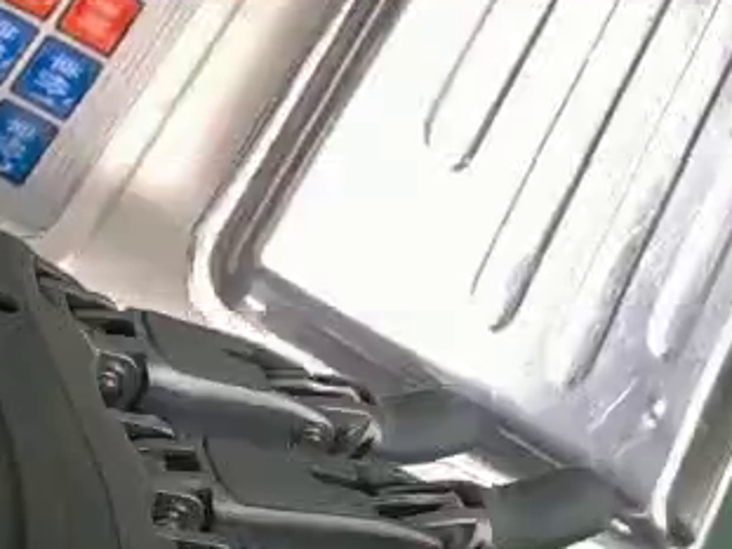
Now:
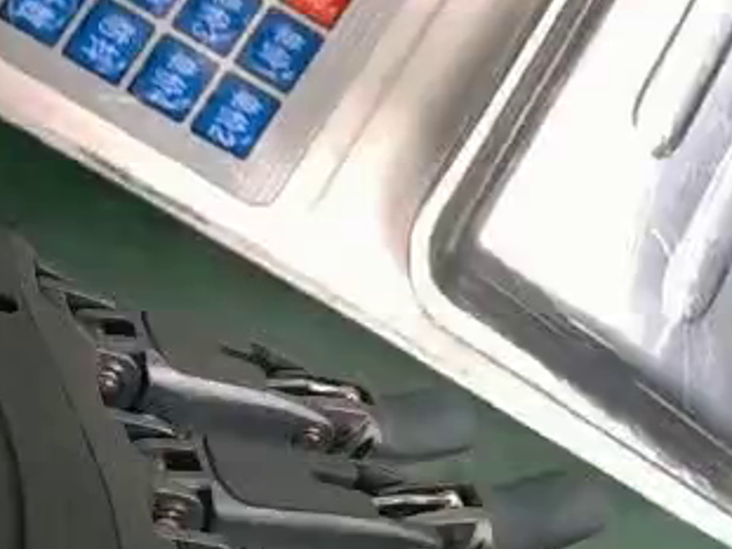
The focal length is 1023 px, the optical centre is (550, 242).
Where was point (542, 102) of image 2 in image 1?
[324, 122]
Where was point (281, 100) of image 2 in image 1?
[59, 126]
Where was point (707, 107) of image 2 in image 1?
[502, 116]
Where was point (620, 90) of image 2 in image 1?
[412, 101]
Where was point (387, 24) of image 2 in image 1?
[167, 50]
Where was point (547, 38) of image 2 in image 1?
[325, 61]
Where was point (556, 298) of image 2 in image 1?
[350, 309]
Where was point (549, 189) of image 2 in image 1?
[336, 205]
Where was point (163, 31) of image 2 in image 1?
out of view
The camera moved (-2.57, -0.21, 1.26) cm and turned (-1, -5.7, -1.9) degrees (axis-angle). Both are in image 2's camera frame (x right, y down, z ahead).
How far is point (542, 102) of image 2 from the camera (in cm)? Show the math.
Same point in image 1: (324, 122)
Lens distortion: small
Without the rotation = (324, 122) rotated by (1, 5.7, 1.9) degrees = (433, 100)
Parallax in x = 433 - 542 = -109 px
Pixels from centre = 433 - 550 = -117 px
Depth = (focal length · move right - pixels from centre · move ahead) / parallax = (1023 · (-2.57) - (-117) · 1.26) / (-109) = (-2629.11 - (-147.42)) / (-109) = -2481.69 / (-109) = 22.8 cm
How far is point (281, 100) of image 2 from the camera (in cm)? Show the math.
Same point in image 1: (59, 126)
Lens distortion: small
Without the rotation = (59, 126) rotated by (1, 5.7, 1.9) degrees = (182, 99)
Parallax in x = 182 - 281 = -99 px
Pixels from centre = 182 - 550 = -368 px
Depth = (focal length · move right - pixels from centre · move ahead) / parallax = (1023 · (-2.57) - (-368) · 1.26) / (-99) = (-2629.11 - (-463.68)) / (-99) = -2165.43 / (-99) = 21.9 cm
